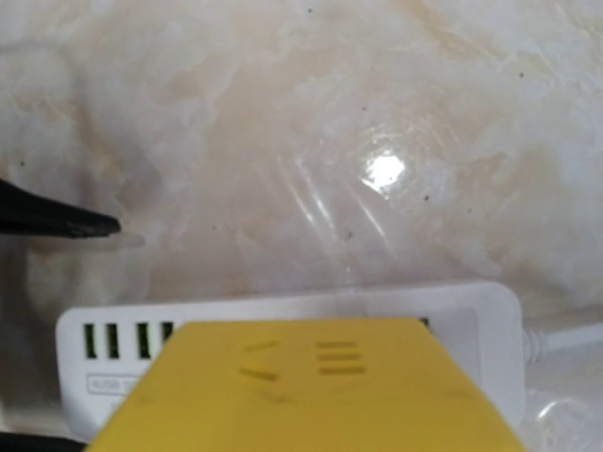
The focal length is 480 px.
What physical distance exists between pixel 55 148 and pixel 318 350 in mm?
171

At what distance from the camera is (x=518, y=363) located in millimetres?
135

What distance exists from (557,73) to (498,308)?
0.097m

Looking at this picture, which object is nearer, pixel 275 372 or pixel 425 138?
pixel 275 372

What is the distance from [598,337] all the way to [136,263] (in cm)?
18.2

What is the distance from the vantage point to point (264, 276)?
18.1cm

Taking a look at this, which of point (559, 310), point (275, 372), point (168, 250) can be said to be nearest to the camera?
point (275, 372)

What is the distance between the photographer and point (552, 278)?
0.162 m

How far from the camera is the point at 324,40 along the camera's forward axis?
18.4 centimetres

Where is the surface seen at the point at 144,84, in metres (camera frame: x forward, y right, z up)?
(0.196, -0.065, 0.061)

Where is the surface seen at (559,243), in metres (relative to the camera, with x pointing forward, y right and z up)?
(0.163, 0.096, -0.006)

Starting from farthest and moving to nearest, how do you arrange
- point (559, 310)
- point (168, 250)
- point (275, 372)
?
point (168, 250) > point (559, 310) > point (275, 372)

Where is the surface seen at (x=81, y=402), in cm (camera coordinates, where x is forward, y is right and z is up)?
(15.7, -7.7, -6.3)

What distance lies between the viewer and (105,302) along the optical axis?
191 mm

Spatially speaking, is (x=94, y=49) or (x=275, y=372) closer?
(x=275, y=372)

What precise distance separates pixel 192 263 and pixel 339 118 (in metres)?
0.080

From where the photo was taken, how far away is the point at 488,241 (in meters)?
0.168

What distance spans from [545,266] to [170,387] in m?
0.144

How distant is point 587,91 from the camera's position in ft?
0.540

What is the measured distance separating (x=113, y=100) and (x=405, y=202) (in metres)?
0.131

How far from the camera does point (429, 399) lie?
2.63 inches

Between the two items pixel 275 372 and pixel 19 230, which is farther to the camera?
pixel 19 230

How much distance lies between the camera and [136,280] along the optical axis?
190 millimetres
